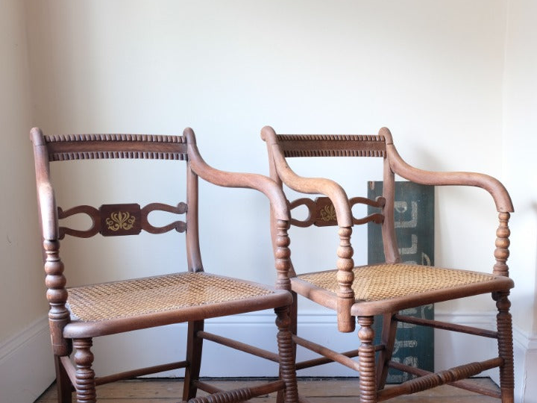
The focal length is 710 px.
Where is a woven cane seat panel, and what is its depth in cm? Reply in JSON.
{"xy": [158, 295], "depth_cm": 150.2}
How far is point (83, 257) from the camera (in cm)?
206.3
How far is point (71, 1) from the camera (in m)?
1.965
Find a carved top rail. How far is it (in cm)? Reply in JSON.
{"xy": [115, 147], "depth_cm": 166.4}
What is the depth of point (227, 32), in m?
1.978
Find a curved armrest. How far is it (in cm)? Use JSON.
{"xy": [447, 176], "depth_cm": 174.4}
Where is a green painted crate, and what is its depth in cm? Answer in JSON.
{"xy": [414, 252], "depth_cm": 207.1}
